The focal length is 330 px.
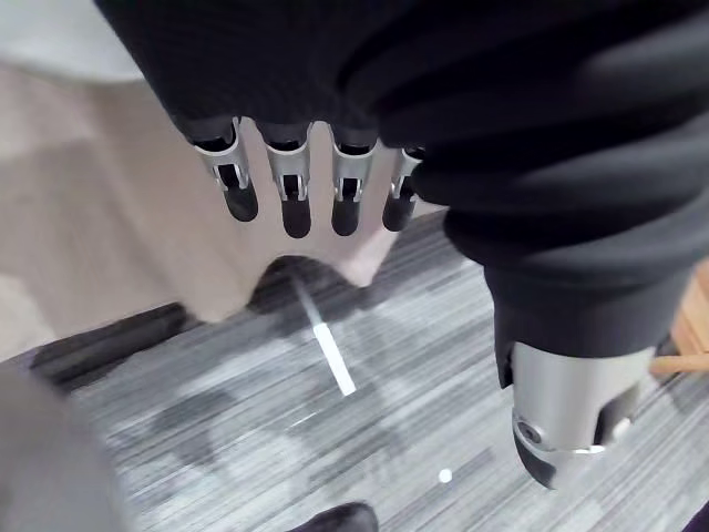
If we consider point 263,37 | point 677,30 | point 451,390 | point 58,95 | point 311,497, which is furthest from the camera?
point 451,390

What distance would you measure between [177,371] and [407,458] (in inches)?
15.03

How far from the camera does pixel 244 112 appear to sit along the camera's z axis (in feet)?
0.283

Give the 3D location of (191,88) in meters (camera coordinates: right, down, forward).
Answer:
(-0.039, -0.042, 0.076)

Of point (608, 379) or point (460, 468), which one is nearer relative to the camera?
point (608, 379)

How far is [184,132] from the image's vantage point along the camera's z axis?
101 millimetres

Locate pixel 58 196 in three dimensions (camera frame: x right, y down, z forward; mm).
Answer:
(-209, -54, 229)

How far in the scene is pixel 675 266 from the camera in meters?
0.049

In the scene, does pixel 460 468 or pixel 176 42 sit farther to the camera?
pixel 460 468

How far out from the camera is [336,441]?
0.524 m

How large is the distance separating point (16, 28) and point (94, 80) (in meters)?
0.074

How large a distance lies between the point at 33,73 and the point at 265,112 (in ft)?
0.591

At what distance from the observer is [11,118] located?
0.197 meters

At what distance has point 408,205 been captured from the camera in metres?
0.156

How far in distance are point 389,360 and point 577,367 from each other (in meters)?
0.536

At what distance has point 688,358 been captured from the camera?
72.8cm

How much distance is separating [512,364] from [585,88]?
56mm

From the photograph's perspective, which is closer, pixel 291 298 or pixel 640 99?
pixel 640 99

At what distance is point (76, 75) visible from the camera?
0.155 m

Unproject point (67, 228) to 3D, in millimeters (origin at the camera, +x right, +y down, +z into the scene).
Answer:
(-213, -34, 240)

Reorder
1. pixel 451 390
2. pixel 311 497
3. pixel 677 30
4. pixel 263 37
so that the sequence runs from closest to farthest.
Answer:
pixel 677 30 → pixel 263 37 → pixel 311 497 → pixel 451 390

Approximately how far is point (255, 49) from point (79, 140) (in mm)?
229

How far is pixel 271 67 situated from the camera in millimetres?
68
